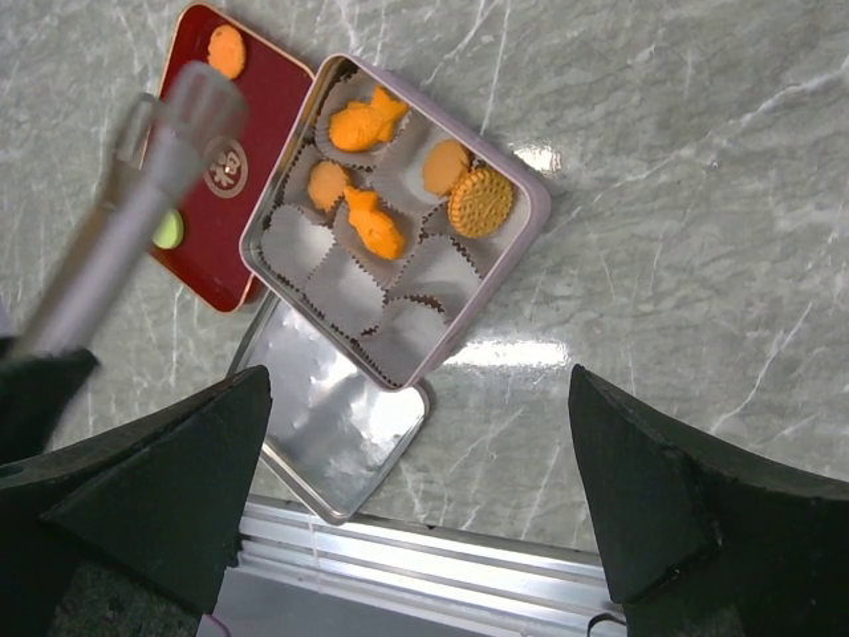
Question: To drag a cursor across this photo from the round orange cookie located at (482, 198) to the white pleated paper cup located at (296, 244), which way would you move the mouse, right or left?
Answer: left

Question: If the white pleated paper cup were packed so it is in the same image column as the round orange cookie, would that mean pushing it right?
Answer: yes

